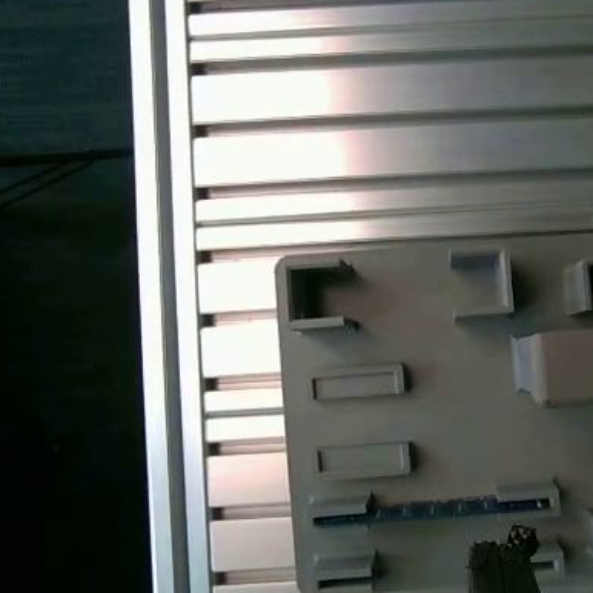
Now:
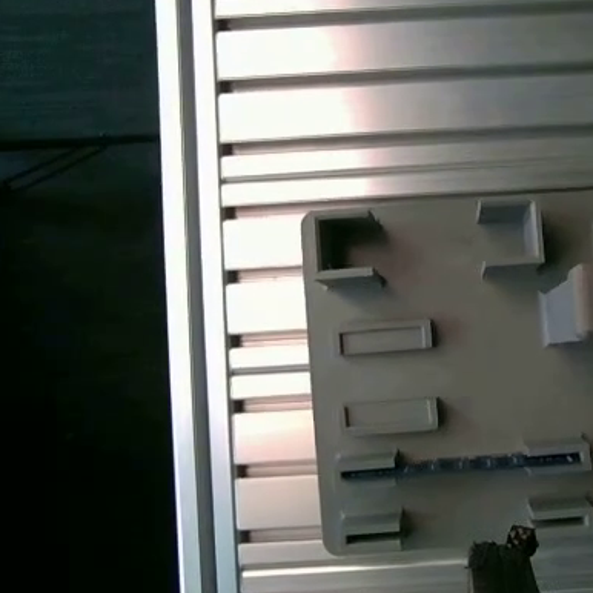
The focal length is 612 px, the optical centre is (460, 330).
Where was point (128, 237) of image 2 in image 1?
[115, 250]
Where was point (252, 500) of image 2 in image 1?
[227, 541]
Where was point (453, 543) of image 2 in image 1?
[427, 584]
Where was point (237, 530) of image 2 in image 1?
[212, 572]
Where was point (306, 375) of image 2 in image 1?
[281, 419]
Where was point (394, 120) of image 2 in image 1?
[368, 165]
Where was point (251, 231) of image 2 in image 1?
[226, 274]
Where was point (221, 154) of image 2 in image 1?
[196, 198]
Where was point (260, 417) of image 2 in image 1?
[235, 459]
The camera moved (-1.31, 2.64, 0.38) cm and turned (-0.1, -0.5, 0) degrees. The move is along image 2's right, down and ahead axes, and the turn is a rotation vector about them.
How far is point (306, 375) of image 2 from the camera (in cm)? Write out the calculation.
Same point in image 1: (281, 419)
Lens distortion: small
Corrected for the turn = (281, 419) rotated by (0.1, 0.5, 0) degrees = (287, 418)
Parallax in y = 418 - 375 = 43 px
Pixels from centre = 418 - 330 = 88 px
Depth = (focal length * move down - pixels from centre * move ahead) / parallax = (612 * 2.64 - 88 * 0.38) / 43 = (1615.68 - 33.44) / 43 = 1582.24 / 43 = 36.8 cm
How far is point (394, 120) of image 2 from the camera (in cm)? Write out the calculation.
Same point in image 1: (368, 165)
Lens distortion: small
Corrected for the turn = (368, 165) rotated by (0.1, 0.5, 0) degrees = (373, 164)
Parallax in y = 164 - 120 = 44 px
Pixels from centre = 164 - 330 = -166 px
Depth = (focal length * move down - pixels from centre * move ahead) / parallax = (612 * 2.64 - (-166) * 0.38) / 44 = (1615.68 - (-63.08)) / 44 = 1678.76 / 44 = 38.2 cm
